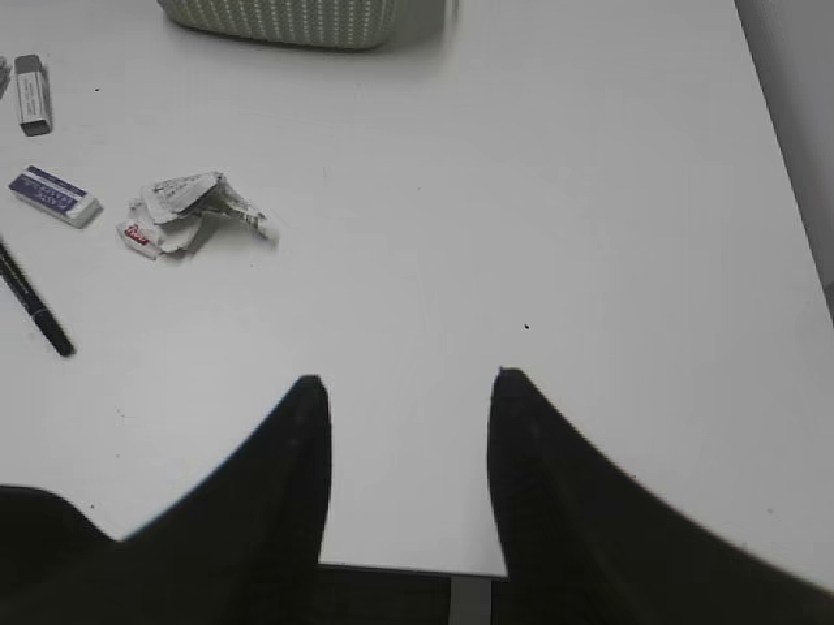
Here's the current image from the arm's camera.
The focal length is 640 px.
Would a rightward sideways sweep of the gripper, in the camera's view, be the direction that could clip the blue-and-white eraser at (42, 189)?
=> No
Judging by the camera image, is 'the gripper is not to the left of the blue-and-white eraser' false or true?
=> True
